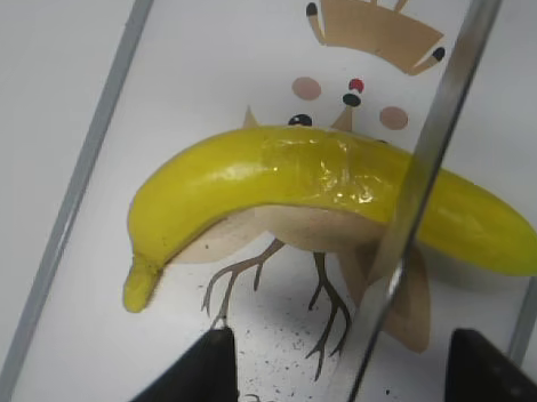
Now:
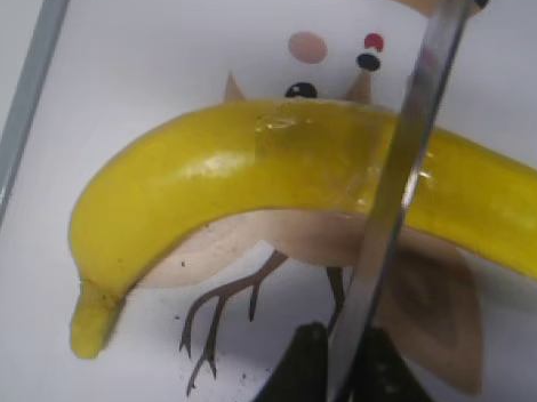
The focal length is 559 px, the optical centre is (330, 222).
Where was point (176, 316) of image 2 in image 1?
[200, 285]
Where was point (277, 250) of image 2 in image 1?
[276, 238]
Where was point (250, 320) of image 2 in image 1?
[254, 290]
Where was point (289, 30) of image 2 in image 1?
[294, 75]
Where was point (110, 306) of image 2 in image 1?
[153, 273]
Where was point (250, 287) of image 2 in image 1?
[256, 265]
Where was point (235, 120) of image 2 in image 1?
[249, 140]
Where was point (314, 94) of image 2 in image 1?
[310, 123]
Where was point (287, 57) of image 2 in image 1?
[291, 95]
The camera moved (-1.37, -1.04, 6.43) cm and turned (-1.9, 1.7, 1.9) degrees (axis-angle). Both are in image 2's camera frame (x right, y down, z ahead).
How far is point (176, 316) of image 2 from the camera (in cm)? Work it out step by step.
In image 1: (200, 285)
Lens distortion: small
Corrected for the turn = (200, 285) rotated by (1.9, -1.7, -1.9) degrees = (185, 271)
Parallax in y = 271 - 316 = -45 px
Pixels from centre = 271 - 222 = 49 px
Depth = (focal length * move down - pixels from centre * move ahead) / parallax = (559 * (-1.04) - 49 * 6.43) / (-45) = (-581.36 - 315.07) / (-45) = -896.43 / (-45) = 19.9 cm
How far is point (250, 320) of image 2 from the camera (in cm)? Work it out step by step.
In image 1: (254, 290)
Lens distortion: small
Corrected for the turn = (254, 290) rotated by (1.9, -1.7, -1.9) degrees = (239, 274)
Parallax in y = 274 - 320 = -46 px
Pixels from centre = 274 - 222 = 52 px
Depth = (focal length * move down - pixels from centre * move ahead) / parallax = (559 * (-1.04) - 52 * 6.43) / (-46) = (-581.36 - 334.36) / (-46) = -915.72 / (-46) = 19.9 cm
